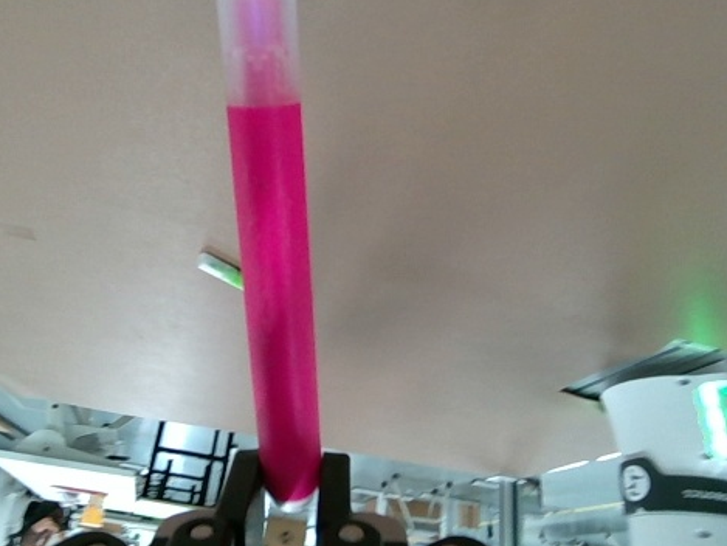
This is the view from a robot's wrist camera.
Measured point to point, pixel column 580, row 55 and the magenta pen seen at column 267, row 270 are 0.26 metres apart.
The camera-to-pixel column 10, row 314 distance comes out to 0.74 metres.
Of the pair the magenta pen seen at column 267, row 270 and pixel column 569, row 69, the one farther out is pixel column 569, row 69.
